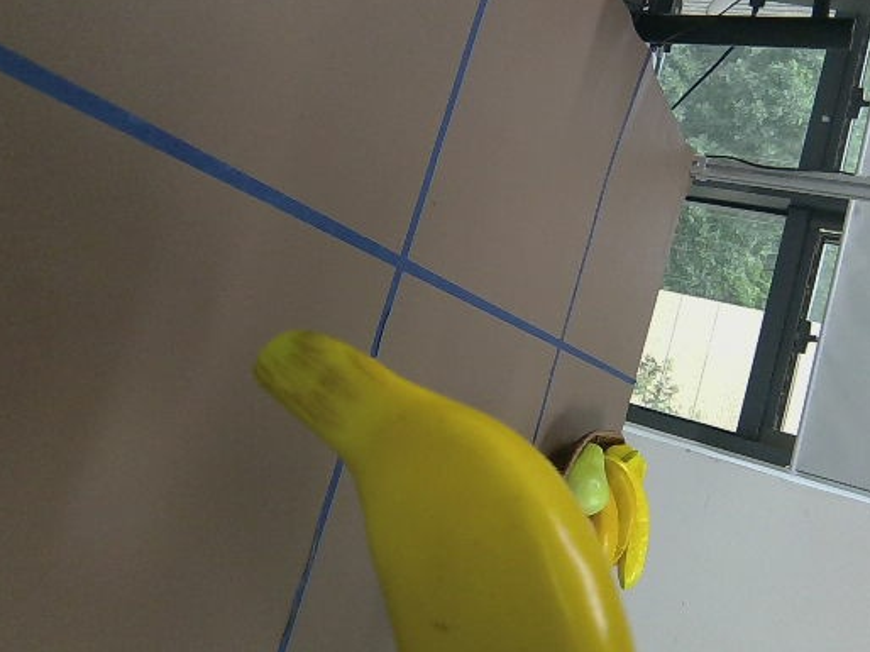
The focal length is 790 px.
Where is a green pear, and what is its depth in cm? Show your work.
Position in the image: (588, 485)
Edges: (582, 450), (593, 513)
Apparent size = √((593 - 582)² + (513 - 450)²) = 64 px
Physical size ≈ 7.7 cm
Depth = focal length · physical size / apparent size = 790 · 7.7 / 64 = 95.0 cm
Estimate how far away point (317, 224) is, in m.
0.518
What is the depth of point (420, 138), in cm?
60.4
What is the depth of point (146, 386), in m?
0.422
